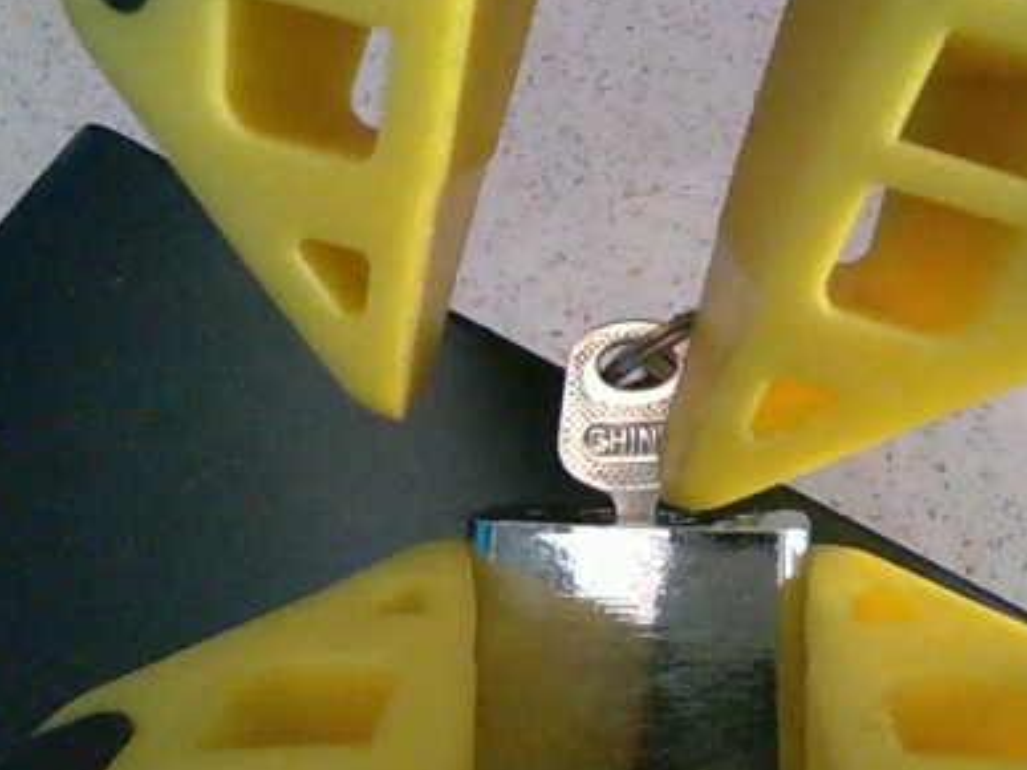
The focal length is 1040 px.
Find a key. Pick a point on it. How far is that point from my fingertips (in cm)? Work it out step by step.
Where the fingertips would meet: pixel (640, 617), depth ≈ 9.3 cm
Key: pixel (616, 431), depth ≈ 9.4 cm
Ahead = object depth − fingertip depth = 9.4 − 9.3 = 0.1 cm
Right of the fingertips ≈ -0.2 cm
Down from the fingertips ≈ -1.7 cm
Straight-line distance = √(ahead² + right² + down²) = √(0.1² + (-0.2)² + (-1.7)²) = 1.7 cm
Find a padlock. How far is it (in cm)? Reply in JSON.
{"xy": [678, 691], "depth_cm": 8.3}
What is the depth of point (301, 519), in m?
0.11
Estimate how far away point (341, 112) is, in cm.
7.5
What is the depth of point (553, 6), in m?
0.35
